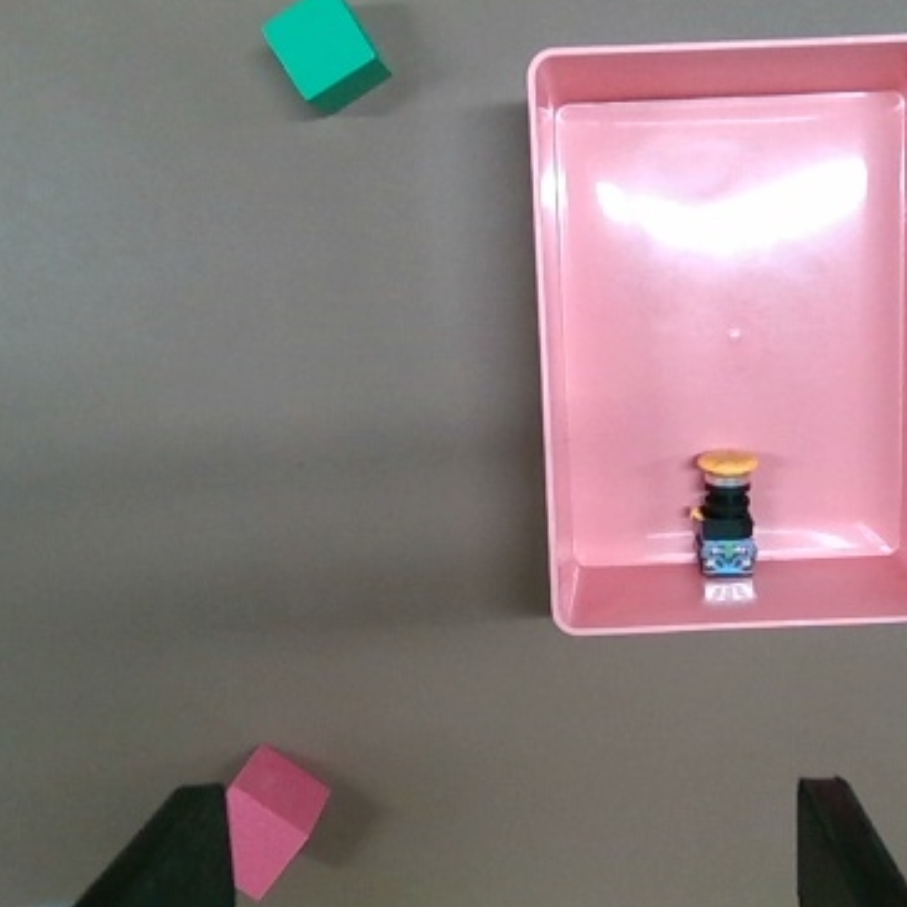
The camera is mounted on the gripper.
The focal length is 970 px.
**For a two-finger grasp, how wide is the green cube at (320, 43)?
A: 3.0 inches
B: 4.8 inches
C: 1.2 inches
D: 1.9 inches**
D

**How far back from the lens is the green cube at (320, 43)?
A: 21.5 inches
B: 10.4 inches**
A

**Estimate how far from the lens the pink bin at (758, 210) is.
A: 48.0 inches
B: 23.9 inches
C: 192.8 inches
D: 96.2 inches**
B

